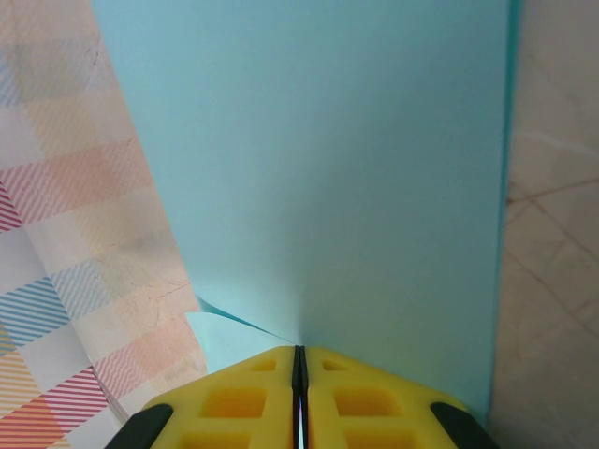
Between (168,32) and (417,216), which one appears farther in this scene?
(168,32)

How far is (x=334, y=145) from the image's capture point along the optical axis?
6.2cm

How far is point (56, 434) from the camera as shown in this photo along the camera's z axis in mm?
597

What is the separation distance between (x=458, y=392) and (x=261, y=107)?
0.206ft

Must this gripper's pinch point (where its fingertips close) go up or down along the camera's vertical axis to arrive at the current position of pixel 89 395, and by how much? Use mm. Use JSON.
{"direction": "down", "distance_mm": 257}

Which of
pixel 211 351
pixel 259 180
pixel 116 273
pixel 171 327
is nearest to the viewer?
pixel 259 180

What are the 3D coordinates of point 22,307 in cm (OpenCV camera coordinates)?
(-41.9, 12.5, 56.0)

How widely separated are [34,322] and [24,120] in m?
0.465

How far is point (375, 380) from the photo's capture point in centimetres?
7.0

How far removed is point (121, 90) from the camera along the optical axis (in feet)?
0.372

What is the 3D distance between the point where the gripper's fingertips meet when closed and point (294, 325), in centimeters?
1.0

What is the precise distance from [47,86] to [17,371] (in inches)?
22.67

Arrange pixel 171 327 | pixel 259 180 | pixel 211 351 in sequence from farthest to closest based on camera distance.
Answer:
1. pixel 171 327
2. pixel 211 351
3. pixel 259 180

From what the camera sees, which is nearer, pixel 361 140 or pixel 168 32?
pixel 361 140

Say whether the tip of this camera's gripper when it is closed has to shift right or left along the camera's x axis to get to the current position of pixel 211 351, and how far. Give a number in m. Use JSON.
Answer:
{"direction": "left", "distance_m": 0.035}

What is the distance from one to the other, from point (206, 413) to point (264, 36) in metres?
0.066

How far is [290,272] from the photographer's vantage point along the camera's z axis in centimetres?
8.5

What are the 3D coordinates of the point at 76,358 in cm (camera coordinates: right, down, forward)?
(-36.7, 22.3, 61.2)

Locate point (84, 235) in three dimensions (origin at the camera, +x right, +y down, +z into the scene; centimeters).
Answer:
(-13.7, 0.6, 23.8)

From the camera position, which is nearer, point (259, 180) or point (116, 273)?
point (259, 180)

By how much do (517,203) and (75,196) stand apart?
0.232 meters

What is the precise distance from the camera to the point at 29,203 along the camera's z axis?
387 millimetres

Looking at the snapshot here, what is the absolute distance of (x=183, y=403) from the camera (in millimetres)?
63

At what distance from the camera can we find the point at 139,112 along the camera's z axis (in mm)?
109

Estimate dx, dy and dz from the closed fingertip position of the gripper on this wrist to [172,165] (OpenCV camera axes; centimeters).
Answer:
(-3.7, -5.3, 1.4)

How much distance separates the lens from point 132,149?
12.5 centimetres

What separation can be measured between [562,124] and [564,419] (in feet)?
0.135
